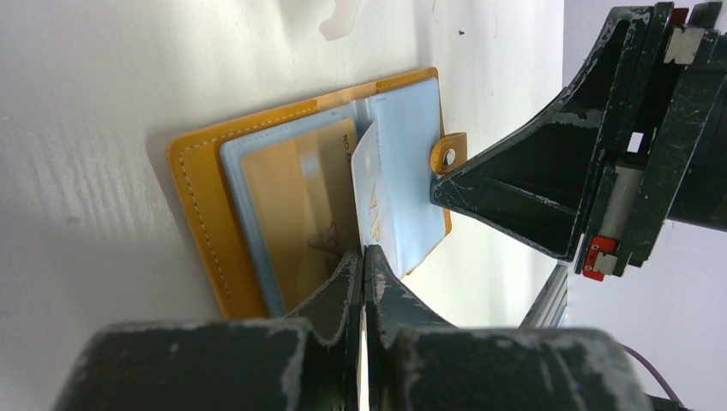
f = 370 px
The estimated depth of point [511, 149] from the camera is 6.7 inches.
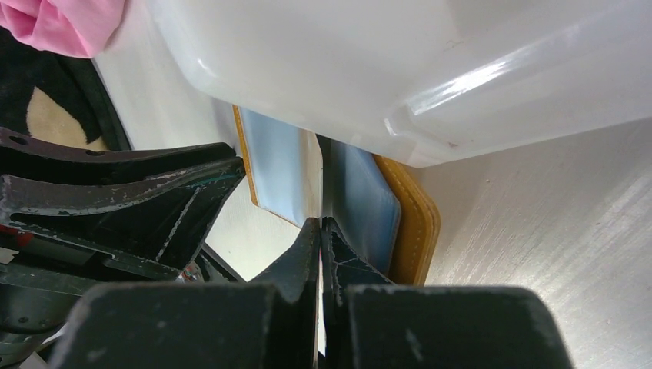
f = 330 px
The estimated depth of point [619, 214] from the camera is 3.7 inches.
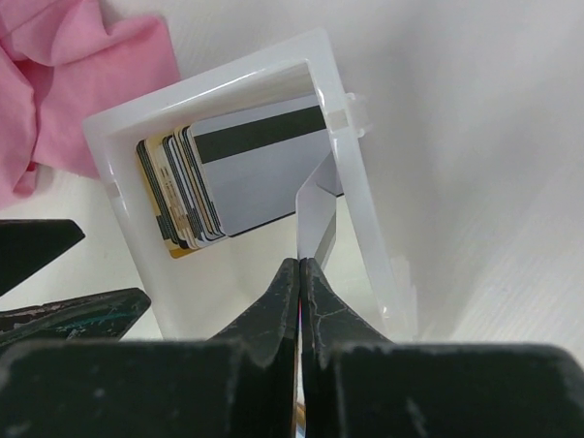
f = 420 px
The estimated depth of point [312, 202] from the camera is 6.1 inches.
